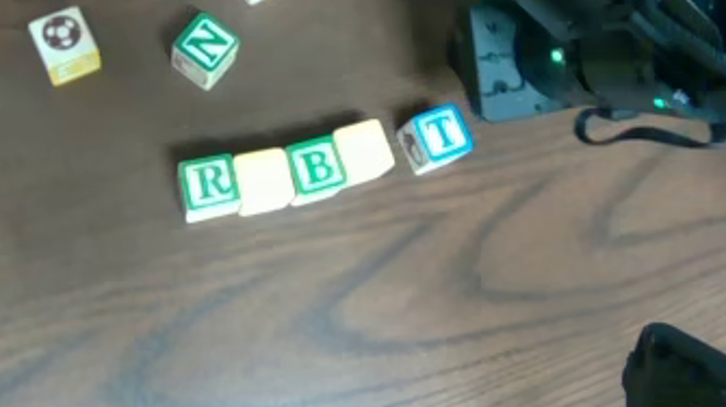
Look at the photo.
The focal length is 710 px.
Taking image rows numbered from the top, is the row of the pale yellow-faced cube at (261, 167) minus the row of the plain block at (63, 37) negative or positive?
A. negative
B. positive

B

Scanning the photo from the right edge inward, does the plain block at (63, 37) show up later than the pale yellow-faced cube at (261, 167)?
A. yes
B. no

A

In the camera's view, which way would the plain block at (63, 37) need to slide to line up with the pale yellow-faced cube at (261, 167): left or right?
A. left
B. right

B

